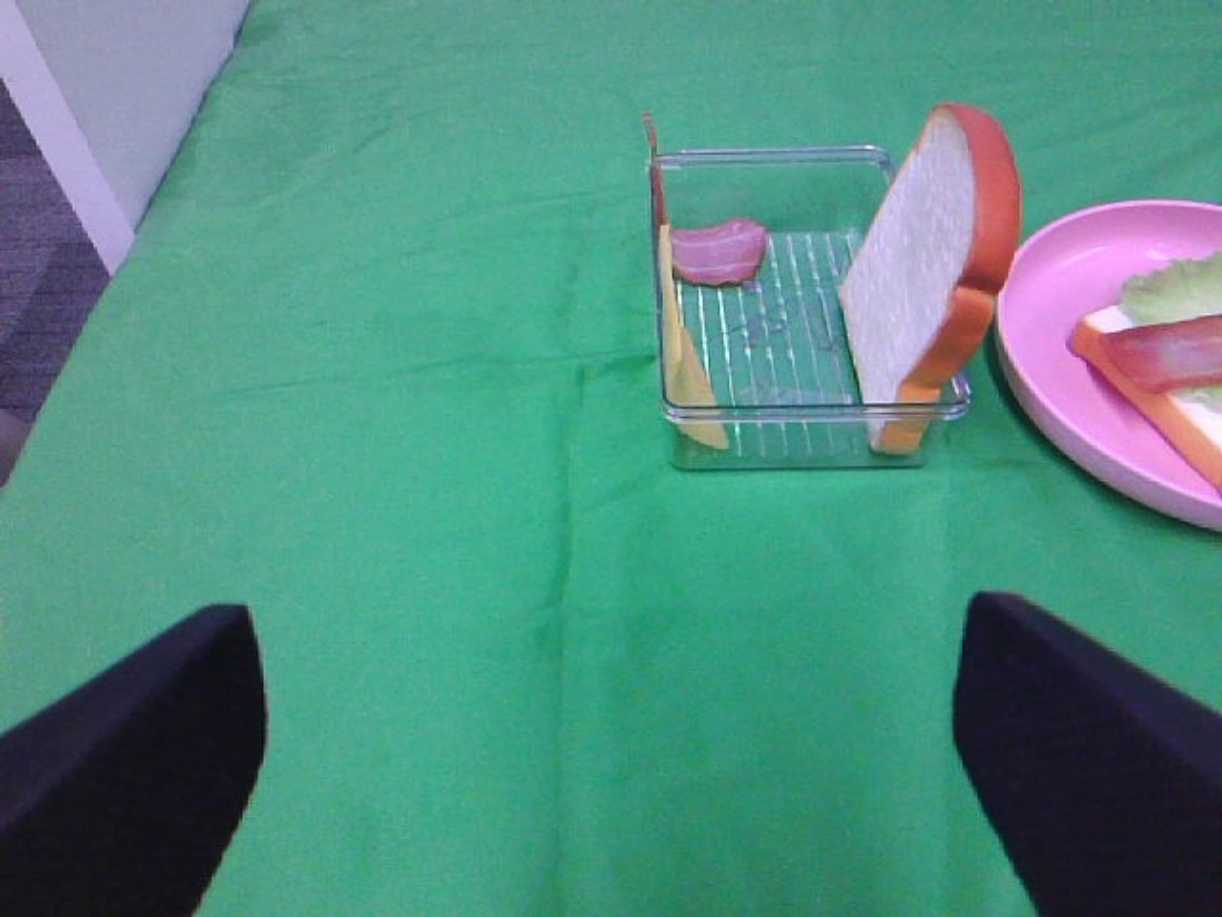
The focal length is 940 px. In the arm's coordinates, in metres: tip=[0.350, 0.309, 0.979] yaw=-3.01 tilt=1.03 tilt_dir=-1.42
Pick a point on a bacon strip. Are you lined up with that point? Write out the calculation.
Bacon strip: at (1177, 354)
Where the gripper would land if lowered vertically: below the image
Gap right in the image ≈ 0.261 m
Gap up in the image ≈ 0.244 m
Image right, in the arm's axes = (cos(yaw), sin(yaw)) = (cos(-3.01), sin(-3.01)) = (-0.991, -0.131)
Image up, in the arm's axes = (-sin(yaw), cos(yaw)) = (0.131, -0.991)
Move = gap right × image right + gap up × image up = 0.261 × (-0.991, -0.131) + 0.244 × (0.131, -0.991) = (-0.227, -0.276) m
Goal = tip + move = (0.350, 0.309) + (-0.227, -0.276) = (0.123, 0.033) m
Distance to move = √((-0.227)² + (-0.276)²) = 0.357 m
Lined up (within 0.02 m)? 0.357 ≥ 0.02, so no
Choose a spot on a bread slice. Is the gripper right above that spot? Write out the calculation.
Bread slice: at (930, 266)
Where the gripper would land if lowered vertically: below the image
Gap right in the image ≈ 0.135 m
Gap up in the image ≈ 0.245 m
Image right, in the arm's axes = (cos(yaw), sin(yaw)) = (cos(-3.01), sin(-3.01)) = (-0.991, -0.131)
Image up, in the arm's axes = (-sin(yaw), cos(yaw)) = (0.131, -0.991)
Move = gap right × image right + gap up × image up = 0.135 × (-0.991, -0.131) + 0.245 × (0.131, -0.991) = (-0.102, -0.260) m
Goal = tip + move = (0.350, 0.309) + (-0.102, -0.260) = (0.248, 0.049) m
Distance to move = √((-0.102)² + (-0.260)²) = 0.279 m
Lined up (within 0.02 m)? 0.279 ≥ 0.02, so no
